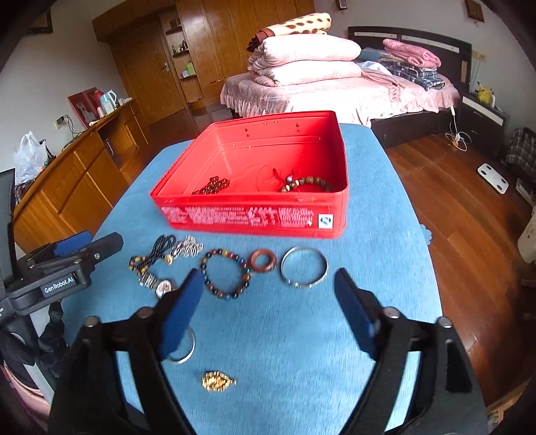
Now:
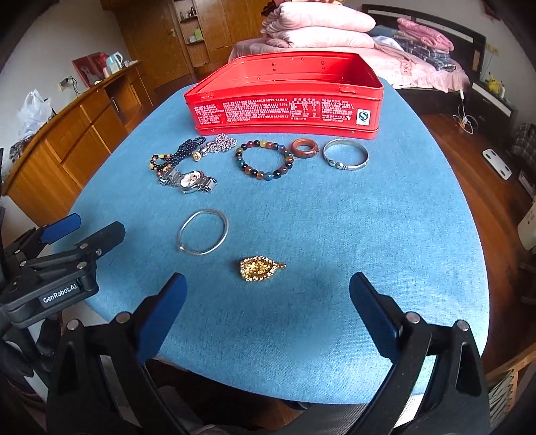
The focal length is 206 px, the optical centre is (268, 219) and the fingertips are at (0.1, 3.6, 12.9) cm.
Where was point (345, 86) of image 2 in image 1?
[302, 194]
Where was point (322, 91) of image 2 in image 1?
[278, 201]
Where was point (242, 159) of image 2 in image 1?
[206, 271]
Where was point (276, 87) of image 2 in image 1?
[232, 198]
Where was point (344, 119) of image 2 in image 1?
[305, 225]
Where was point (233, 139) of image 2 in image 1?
[199, 244]
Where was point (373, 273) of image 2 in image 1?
[308, 393]
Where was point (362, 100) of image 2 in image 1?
[322, 206]
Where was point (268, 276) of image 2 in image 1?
[224, 388]
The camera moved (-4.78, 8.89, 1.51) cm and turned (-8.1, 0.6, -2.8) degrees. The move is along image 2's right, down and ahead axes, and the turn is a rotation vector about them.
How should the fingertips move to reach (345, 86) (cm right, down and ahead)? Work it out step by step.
Match in image 1: (302, 194)
Lens distortion: too large to triangulate
Depth by eye: about 16.6 cm
Right of the camera: about 7.7 cm
Down from the camera: about -13.5 cm
From the fingertips = (right, down, depth) - fingertips = (7.7, -13.5, 16.6) - (0.1, 3.6, 12.9) = (7.6, -17.1, 3.7) cm
Between the fingers? no
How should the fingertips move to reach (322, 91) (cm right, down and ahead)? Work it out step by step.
Match in image 1: (278, 201)
Lens distortion: too large to triangulate
Depth by eye: about 17.9 cm
Right of the camera: about 5.6 cm
Down from the camera: about -13.4 cm
From the fingertips = (right, down, depth) - fingertips = (5.6, -13.4, 17.9) - (0.1, 3.6, 12.9) = (5.5, -17.0, 5.0) cm
Between the fingers? no
